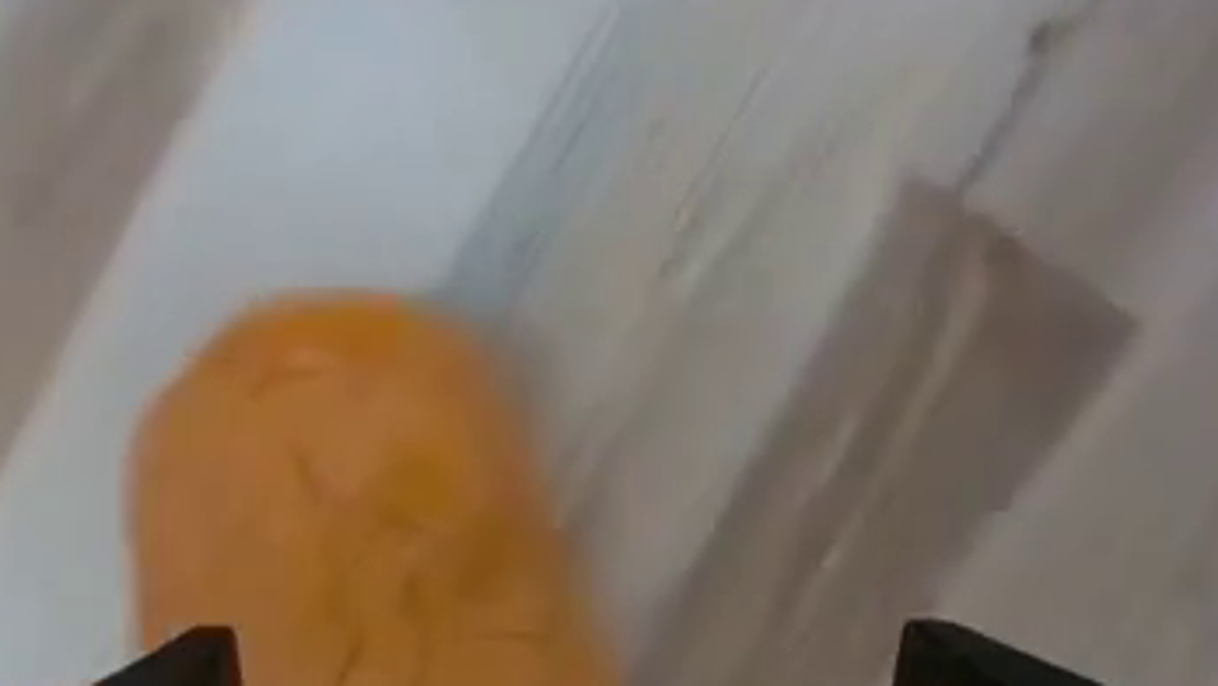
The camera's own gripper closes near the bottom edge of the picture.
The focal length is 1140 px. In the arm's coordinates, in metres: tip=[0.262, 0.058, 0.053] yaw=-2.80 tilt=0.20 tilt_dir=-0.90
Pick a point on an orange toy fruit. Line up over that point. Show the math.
Orange toy fruit: at (376, 642)
Going straight down, the gripper lands at: (563, 615)
Gap right in the image ≈ -0.020 m
Gap up in the image ≈ 0.000 m
Image right, in the arm's axes = (cos(yaw), sin(yaw)) = (cos(-2.80), sin(-2.80)) = (-0.942, -0.335)
Image up, in the arm's axes = (-sin(yaw), cos(yaw)) = (0.335, -0.942)
Move = gap right · image right + gap up · image up = -0.020 · (-0.942, -0.335) + 0.000 · (0.335, -0.942) = (0.019, 0.007) m
Goal = tip + move = (0.262, 0.058) + (0.019, 0.007) = (0.281, 0.065) m
Distance to move = √(0.019² + 0.007²) = 0.02025 m
Lined up before moving (within 0.02 m)? 0.02025 ≥ 0.02, so no
